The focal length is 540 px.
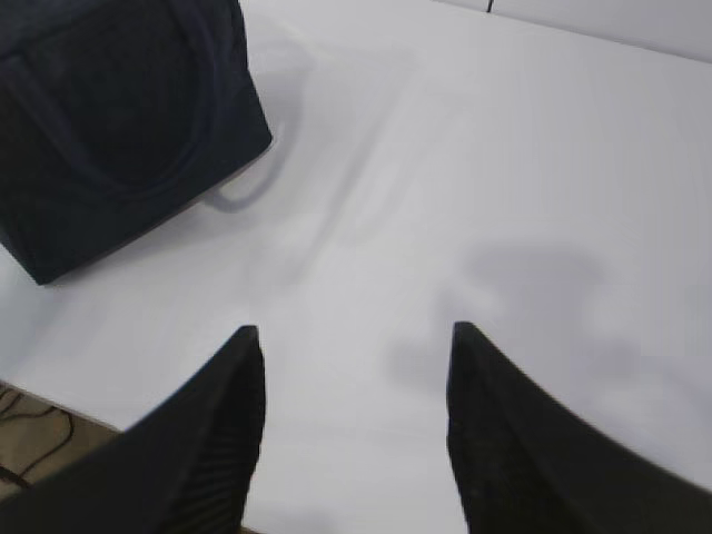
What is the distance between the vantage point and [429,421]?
0.373 m

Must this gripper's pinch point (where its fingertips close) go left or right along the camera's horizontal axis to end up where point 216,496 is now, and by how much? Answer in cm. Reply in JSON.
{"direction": "left", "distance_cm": 2.1}

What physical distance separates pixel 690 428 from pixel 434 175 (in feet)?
0.911

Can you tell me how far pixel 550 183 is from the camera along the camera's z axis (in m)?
0.500

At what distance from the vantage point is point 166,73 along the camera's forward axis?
1.215ft

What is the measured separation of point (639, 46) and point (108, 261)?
0.604 metres

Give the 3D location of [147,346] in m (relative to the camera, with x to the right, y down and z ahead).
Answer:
(-0.156, 0.074, 0.405)

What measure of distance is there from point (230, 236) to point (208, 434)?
395mm

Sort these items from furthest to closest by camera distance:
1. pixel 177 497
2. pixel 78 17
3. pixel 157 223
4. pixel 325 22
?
pixel 325 22, pixel 157 223, pixel 78 17, pixel 177 497

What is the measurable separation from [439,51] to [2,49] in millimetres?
435

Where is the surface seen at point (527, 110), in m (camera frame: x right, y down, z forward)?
(0.171, -0.138, 0.555)

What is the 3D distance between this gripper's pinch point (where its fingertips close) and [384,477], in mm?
262

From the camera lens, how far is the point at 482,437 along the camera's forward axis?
0.318 ft

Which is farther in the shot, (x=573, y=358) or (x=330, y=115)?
(x=330, y=115)

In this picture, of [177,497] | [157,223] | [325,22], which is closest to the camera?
[177,497]

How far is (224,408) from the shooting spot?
0.291 feet

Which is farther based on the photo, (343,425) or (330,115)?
(330,115)

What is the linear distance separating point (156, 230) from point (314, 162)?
0.153 metres

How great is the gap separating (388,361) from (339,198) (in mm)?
160

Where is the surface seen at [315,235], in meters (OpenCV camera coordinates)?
(-0.037, -0.010, 0.465)

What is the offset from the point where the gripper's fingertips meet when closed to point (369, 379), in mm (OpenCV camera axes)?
(9, 70, 269)

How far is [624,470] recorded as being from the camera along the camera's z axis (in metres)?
0.069

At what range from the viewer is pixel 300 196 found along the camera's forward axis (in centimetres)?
48.9

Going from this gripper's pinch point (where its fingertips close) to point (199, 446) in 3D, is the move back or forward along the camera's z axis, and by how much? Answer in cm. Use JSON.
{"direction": "back", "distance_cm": 4.5}

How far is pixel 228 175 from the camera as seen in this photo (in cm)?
49.1

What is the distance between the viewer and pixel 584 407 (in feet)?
1.242

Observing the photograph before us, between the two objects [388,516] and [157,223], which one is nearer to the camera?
[388,516]
